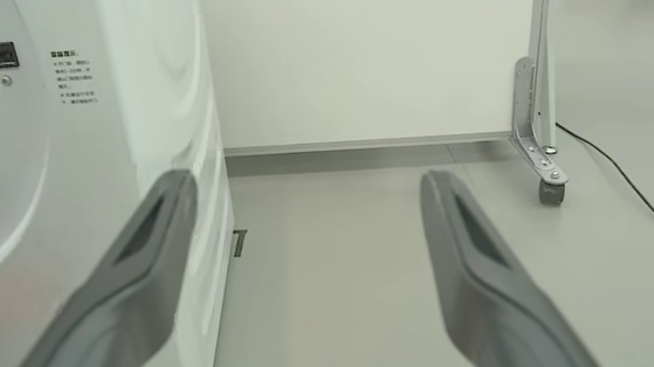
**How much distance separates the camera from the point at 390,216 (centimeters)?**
Approximately 102.5 cm.

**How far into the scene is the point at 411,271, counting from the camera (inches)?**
Approximately 34.9 in.

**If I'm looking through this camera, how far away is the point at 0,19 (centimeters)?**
Approximately 41.2 cm.

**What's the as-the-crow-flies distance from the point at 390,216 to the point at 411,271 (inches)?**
Approximately 6.2 in.

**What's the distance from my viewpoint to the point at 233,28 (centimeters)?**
Approximately 101.2 cm.

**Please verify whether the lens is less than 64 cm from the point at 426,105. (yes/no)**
No.

